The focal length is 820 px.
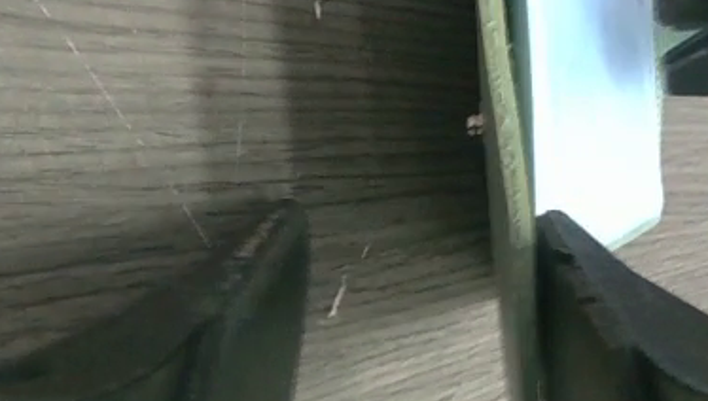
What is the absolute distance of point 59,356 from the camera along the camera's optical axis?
0.087 metres

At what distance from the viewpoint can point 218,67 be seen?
14.2 cm

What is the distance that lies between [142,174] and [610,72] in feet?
0.417

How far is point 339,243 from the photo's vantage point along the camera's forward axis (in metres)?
0.165

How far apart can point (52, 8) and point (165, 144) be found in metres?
0.027

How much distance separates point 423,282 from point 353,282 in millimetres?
21

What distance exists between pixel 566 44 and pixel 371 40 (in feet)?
0.184

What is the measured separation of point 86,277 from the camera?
0.129 metres

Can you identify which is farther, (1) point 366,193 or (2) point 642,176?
(2) point 642,176

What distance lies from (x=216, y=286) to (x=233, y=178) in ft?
0.136

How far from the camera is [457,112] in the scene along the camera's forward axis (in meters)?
0.187

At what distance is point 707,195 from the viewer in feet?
0.948

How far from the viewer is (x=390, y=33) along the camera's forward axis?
0.170 metres

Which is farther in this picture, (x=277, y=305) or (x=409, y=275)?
(x=409, y=275)

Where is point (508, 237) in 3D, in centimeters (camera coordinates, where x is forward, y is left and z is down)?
(13.5, -2.6, 0.6)

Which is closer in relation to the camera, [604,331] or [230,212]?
[604,331]

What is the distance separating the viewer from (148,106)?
13.4 cm

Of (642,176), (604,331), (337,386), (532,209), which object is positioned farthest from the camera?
(642,176)

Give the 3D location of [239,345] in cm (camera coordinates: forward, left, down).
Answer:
(10.1, 1.3, 1.7)

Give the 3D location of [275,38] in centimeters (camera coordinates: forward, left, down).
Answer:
(15.0, 1.4, -3.0)

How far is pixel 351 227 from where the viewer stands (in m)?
0.167

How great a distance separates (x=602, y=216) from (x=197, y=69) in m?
0.120

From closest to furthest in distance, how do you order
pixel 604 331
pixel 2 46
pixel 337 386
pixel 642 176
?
1. pixel 604 331
2. pixel 2 46
3. pixel 337 386
4. pixel 642 176
